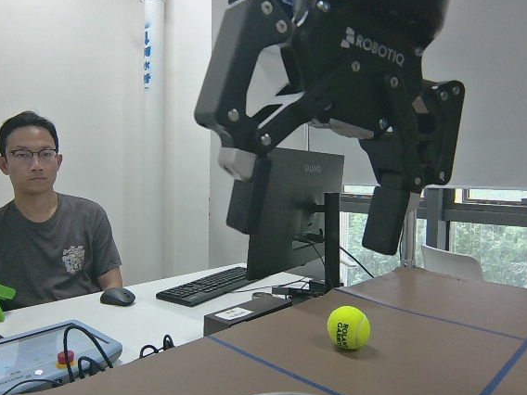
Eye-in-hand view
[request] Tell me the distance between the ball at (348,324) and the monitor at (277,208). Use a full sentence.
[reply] A string stretched from the ball at (348,324) to the monitor at (277,208) would measure 0.422m.
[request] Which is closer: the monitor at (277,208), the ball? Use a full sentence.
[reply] In the depth comparison of the monitor at (277,208) and the ball, the closer one is the ball.
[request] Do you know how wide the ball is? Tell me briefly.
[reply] The physical width of the ball comes out to 0.066m.
